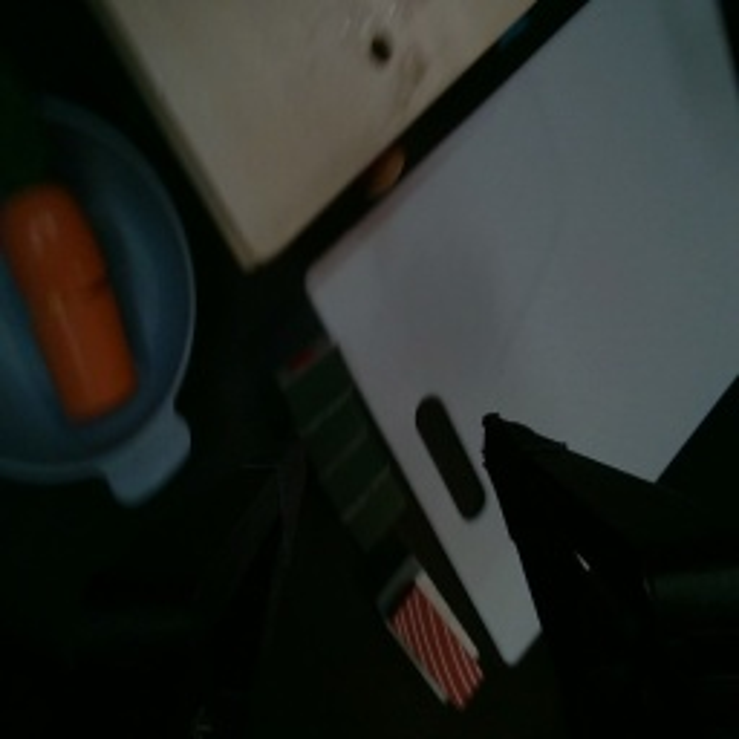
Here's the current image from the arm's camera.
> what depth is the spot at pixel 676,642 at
Roughly 7.0 cm.
